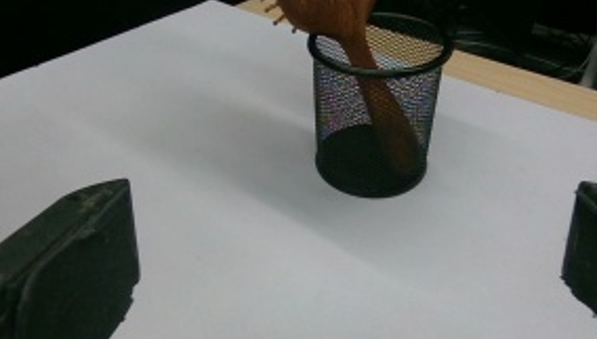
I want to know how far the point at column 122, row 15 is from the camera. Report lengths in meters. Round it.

0.88 m.

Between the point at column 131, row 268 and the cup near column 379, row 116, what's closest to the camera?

The point at column 131, row 268.

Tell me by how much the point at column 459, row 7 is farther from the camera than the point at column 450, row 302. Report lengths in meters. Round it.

1.70 m.

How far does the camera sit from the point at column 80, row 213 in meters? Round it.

0.07 m.

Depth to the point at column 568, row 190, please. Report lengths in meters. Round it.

0.31 m.

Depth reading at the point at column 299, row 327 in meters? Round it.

0.24 m.

